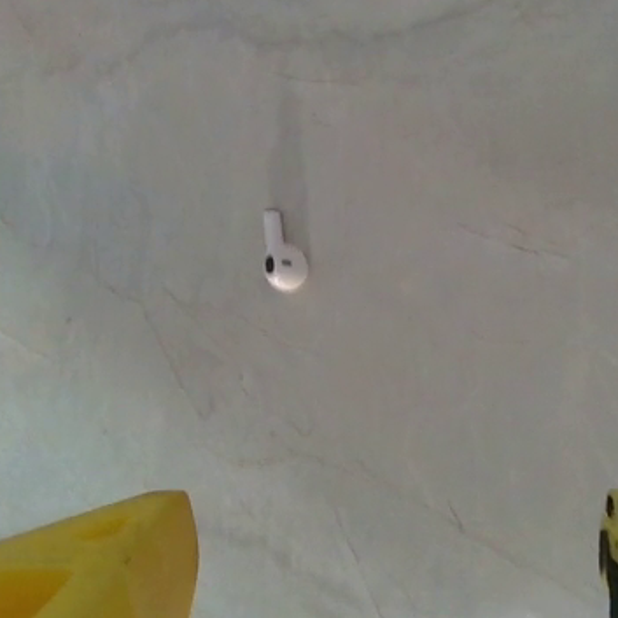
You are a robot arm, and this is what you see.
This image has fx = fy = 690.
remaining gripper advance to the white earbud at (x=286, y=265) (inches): 5.4
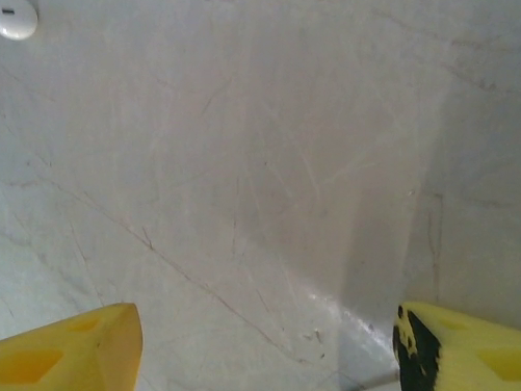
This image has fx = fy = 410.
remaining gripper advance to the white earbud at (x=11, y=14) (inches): 3.4
